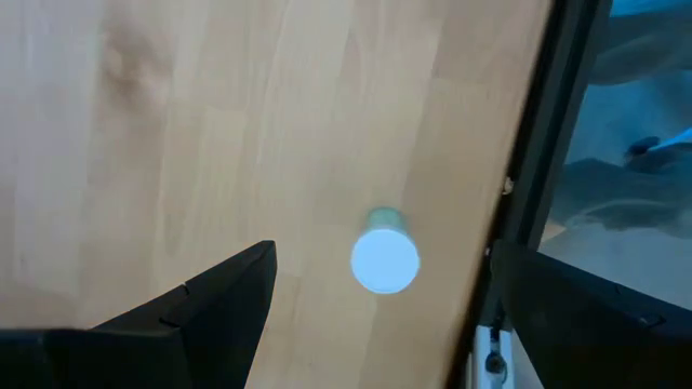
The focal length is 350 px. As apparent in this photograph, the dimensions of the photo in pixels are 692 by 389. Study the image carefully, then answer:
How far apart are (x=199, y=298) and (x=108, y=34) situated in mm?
206

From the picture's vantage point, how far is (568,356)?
0.229 ft

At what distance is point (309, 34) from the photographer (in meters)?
0.188

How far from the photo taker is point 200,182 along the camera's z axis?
8.10 inches

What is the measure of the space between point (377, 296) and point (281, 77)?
136 millimetres

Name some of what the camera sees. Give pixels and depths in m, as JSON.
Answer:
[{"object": "small upright bottle", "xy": [386, 259], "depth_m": 0.136}, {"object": "dark frame rail", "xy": [535, 162], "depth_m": 0.183}]

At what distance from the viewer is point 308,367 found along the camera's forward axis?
0.704 feet

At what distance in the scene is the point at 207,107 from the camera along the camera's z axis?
19.9 cm

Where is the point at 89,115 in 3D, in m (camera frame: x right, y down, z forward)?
(-0.156, -0.050, 0.207)

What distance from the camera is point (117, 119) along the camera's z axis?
206mm

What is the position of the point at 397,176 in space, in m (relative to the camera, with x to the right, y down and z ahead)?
(0.027, -0.012, 0.194)

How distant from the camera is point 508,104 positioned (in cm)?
18.3

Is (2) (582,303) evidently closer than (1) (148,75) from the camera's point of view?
Yes

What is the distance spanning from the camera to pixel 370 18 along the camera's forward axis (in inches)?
7.25

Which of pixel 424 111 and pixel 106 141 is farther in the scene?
pixel 106 141

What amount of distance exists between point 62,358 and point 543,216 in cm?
19.9

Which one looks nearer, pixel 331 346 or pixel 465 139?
pixel 465 139

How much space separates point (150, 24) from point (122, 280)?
0.156 m
